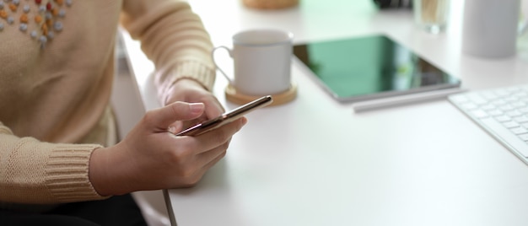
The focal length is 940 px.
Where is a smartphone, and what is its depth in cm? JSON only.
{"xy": [226, 117], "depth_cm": 106.0}
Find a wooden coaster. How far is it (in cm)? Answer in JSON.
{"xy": [249, 98], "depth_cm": 130.8}
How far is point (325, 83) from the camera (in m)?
1.366
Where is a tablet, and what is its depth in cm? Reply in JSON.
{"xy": [369, 68], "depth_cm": 141.7}
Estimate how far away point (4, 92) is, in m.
1.221
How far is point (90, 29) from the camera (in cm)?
131.5
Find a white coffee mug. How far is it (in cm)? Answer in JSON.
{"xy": [260, 61], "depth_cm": 129.4}
